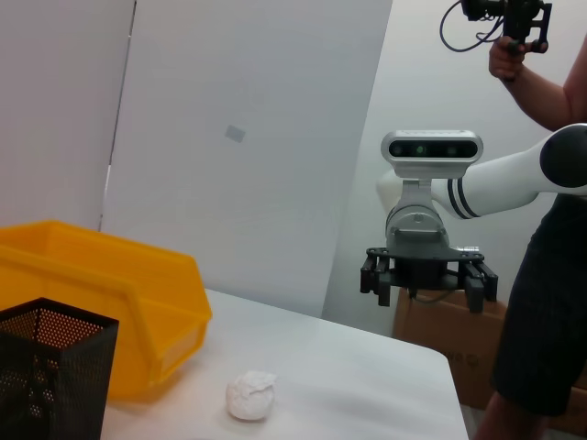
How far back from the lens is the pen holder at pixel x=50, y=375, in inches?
14.3 inches

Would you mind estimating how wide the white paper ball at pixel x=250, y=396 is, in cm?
4.5 centimeters

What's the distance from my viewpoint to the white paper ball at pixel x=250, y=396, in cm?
52.6 centimeters

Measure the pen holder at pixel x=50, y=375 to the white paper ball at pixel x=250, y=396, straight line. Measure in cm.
21.0 centimeters

